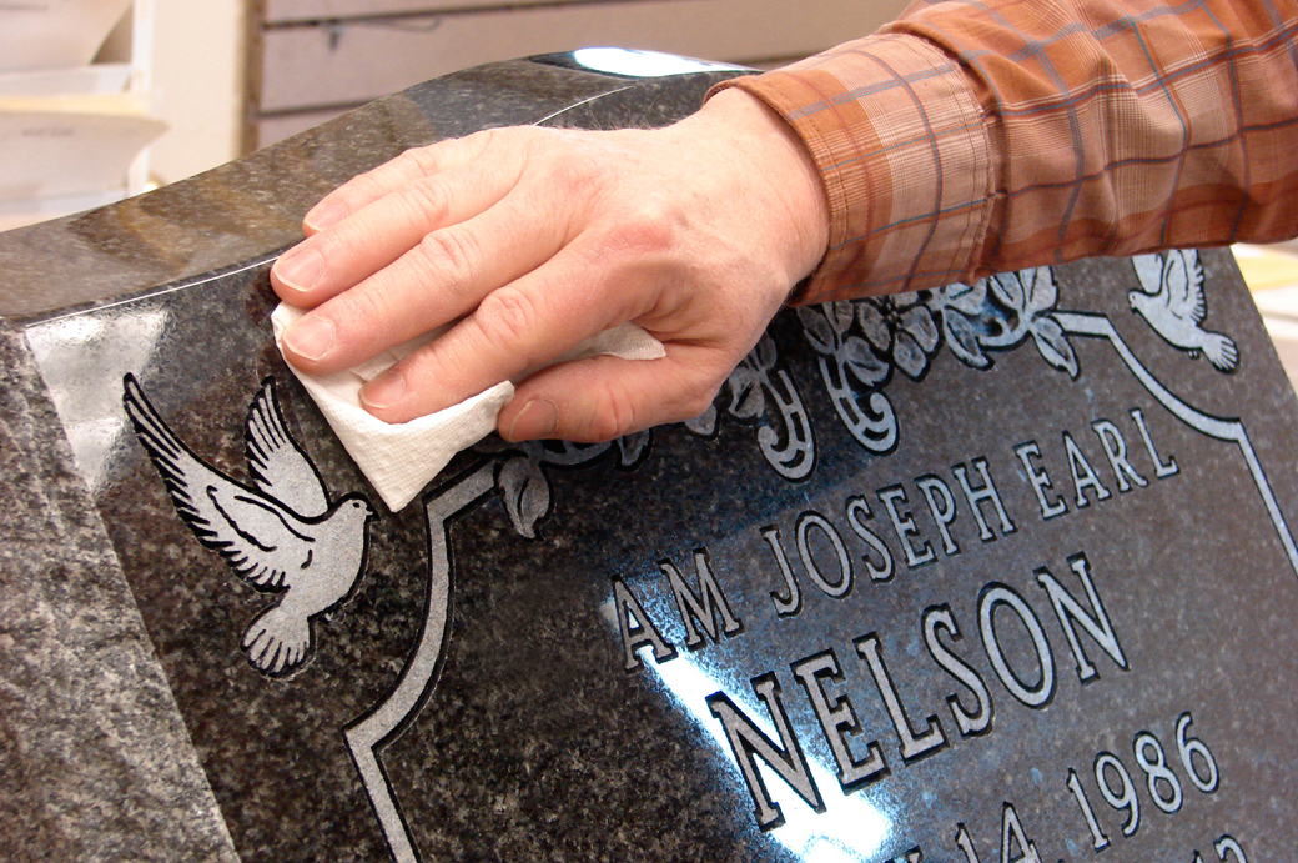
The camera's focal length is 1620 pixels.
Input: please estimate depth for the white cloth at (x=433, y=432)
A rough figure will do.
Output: 49 centimeters
